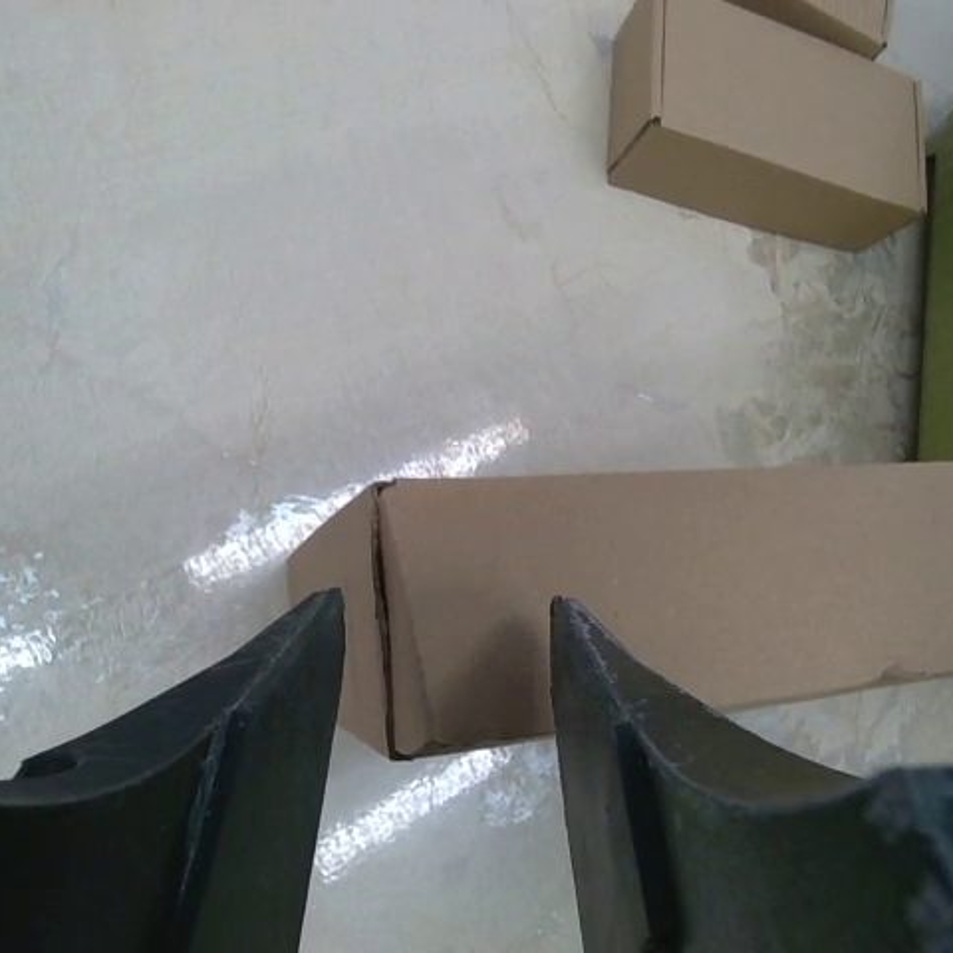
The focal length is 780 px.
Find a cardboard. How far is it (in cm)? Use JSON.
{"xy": [749, 120], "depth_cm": 40.8}
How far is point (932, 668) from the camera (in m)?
0.20
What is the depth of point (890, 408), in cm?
47.6
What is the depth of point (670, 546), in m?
0.19
